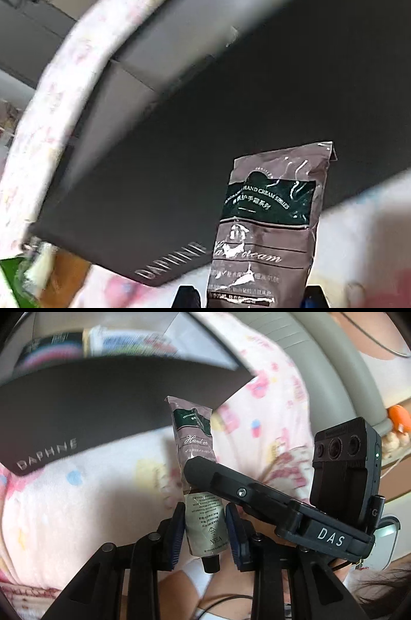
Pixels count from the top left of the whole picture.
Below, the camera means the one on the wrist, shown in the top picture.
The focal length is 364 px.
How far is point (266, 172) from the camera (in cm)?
12.6
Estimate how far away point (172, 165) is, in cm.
17.2
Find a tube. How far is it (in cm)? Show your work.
Position in the image: (265, 247)
Edges: (211, 271), (304, 288)
Size in the image = √((304 - 211)² + (288 - 271)²) = 95 px
Physical size ≈ 3.1 cm
Distance from the camera = focal length · physical size / size in the image = 364 · 3.1 / 95 = 11.9 cm
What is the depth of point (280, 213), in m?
0.119
